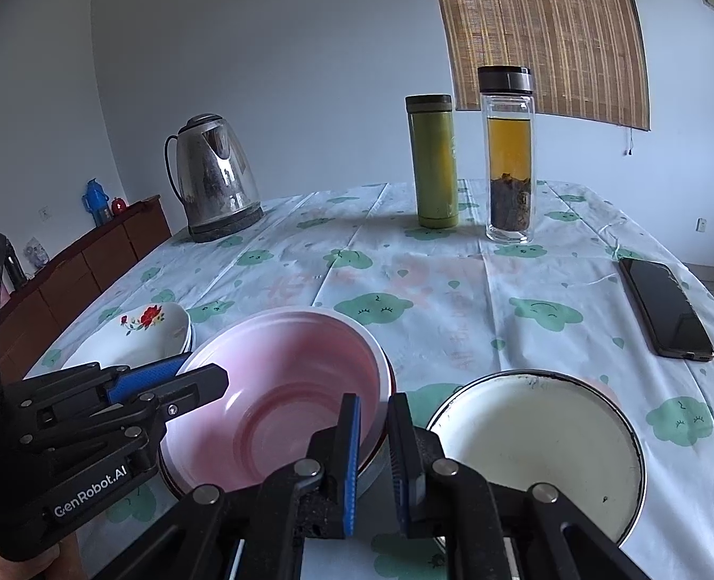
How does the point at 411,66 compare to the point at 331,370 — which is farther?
the point at 411,66

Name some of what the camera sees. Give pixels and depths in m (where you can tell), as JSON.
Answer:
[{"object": "white floral plate", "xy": [153, 325], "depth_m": 0.283}, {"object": "white enamel bowl", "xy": [542, 442], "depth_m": 0.137}, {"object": "wooden cabinet", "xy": [100, 256], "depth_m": 1.640}, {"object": "black phone", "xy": [667, 309]}, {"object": "pink bowl", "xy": [281, 378], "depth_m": 0.185}]

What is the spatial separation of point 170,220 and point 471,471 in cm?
270.8

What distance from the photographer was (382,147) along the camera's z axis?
64.81 inches

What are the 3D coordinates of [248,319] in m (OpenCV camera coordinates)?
(-0.062, 0.016, 0.180)

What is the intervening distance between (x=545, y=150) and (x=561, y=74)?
469mm

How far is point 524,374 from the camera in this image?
0.15 meters

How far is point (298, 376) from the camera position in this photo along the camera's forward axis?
183 mm

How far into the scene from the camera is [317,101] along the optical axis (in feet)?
5.18

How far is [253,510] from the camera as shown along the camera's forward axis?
0.06 meters

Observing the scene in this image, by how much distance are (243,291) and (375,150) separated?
1517 millimetres

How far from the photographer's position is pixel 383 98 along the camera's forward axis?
1501 mm

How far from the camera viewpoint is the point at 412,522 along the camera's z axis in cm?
6.1

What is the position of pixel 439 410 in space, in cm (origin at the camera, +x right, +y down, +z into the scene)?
(3.7, 5.4, 13.8)

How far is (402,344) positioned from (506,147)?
26.0 centimetres

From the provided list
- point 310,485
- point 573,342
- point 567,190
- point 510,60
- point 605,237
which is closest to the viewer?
point 310,485

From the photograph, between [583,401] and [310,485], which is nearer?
[310,485]

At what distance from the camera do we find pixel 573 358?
0.20 m
